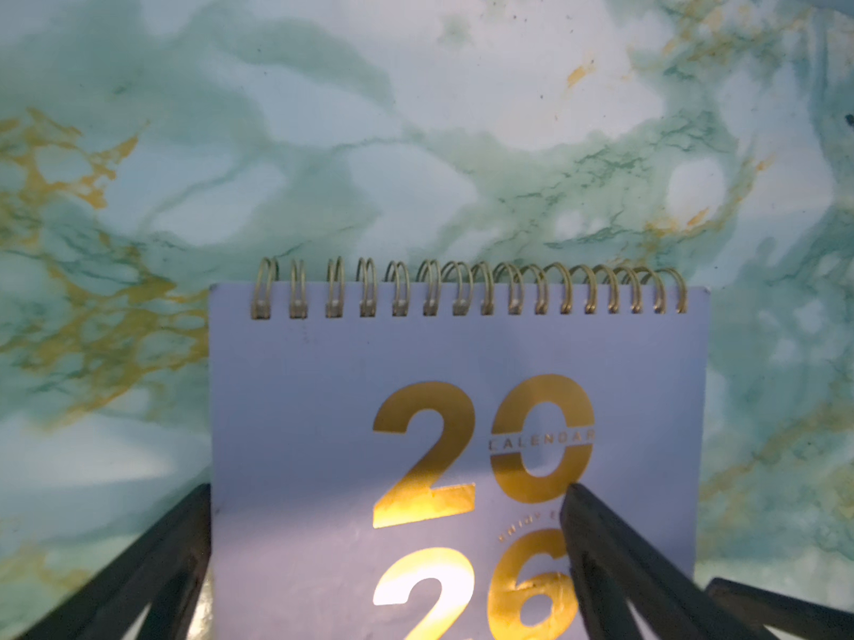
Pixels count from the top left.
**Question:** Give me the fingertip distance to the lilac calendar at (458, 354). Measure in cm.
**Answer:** 4.2 centimeters

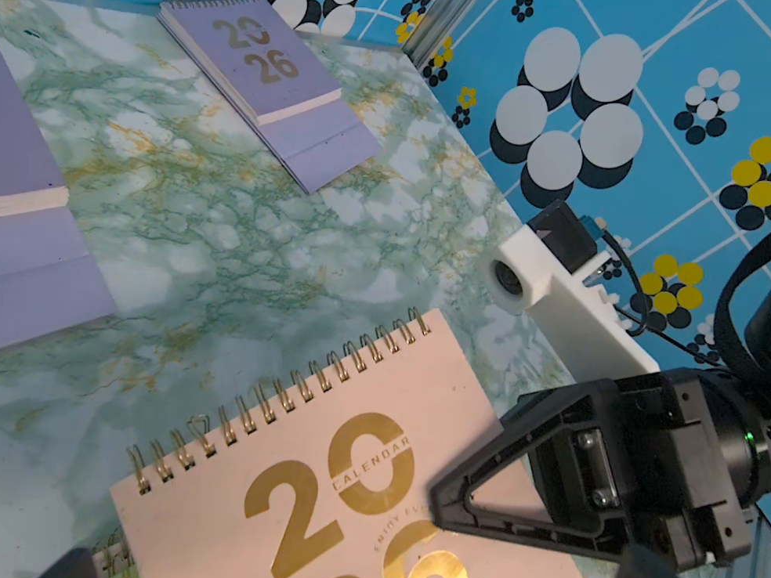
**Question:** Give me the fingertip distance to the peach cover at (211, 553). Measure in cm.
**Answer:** 11.4 centimeters

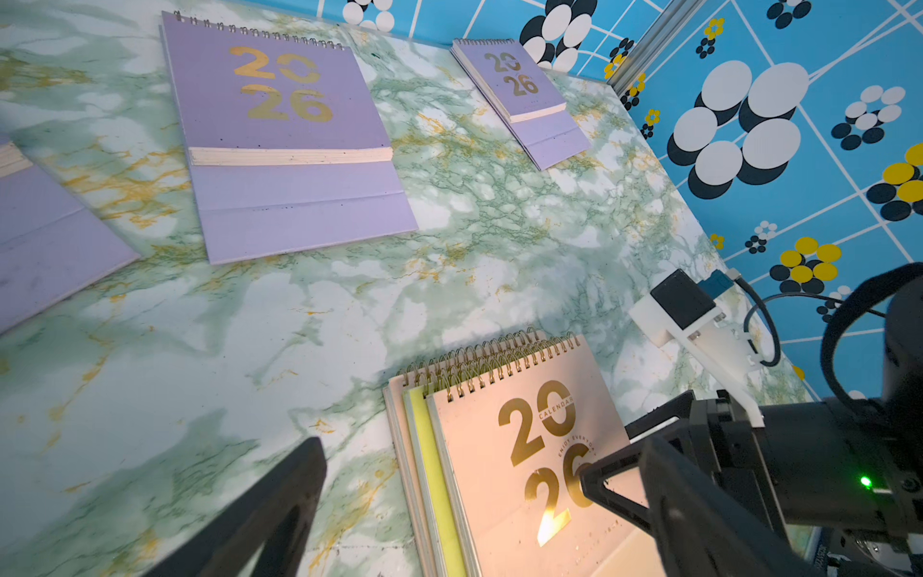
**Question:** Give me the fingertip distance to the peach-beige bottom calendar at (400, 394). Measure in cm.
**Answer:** 14.1 centimeters

